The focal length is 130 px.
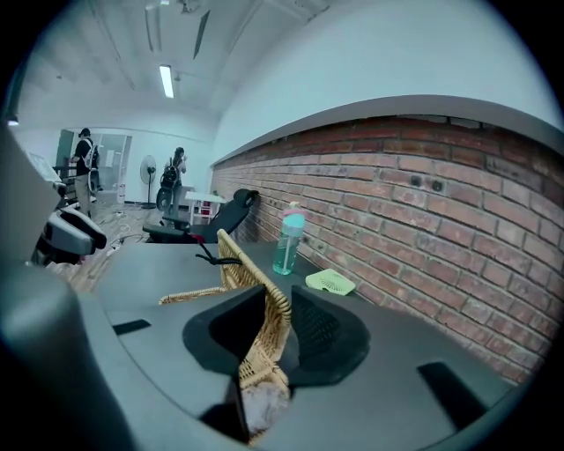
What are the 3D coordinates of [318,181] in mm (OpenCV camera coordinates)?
(188, -203, 641)

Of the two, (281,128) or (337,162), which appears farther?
(281,128)

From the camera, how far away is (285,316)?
0.097 meters

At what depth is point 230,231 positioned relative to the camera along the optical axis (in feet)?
2.947

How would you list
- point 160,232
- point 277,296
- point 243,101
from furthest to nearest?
point 243,101, point 160,232, point 277,296

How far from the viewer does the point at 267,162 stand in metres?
1.061

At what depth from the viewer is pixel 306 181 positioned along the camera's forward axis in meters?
0.707

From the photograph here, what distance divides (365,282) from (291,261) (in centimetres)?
29.6

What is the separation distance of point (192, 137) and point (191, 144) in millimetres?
216

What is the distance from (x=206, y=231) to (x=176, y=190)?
1923 mm

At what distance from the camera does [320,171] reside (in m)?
0.632

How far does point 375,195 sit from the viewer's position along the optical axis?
1.393ft

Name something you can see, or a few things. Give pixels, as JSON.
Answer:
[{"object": "wicker lid", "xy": [278, 310]}]

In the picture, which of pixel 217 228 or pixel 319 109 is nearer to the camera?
pixel 319 109

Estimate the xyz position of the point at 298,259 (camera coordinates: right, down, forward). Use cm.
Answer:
(8.6, 19.0, 65.1)

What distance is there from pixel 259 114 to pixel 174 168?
2.081 meters

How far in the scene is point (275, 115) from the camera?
2.470 feet

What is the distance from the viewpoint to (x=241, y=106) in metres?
1.515
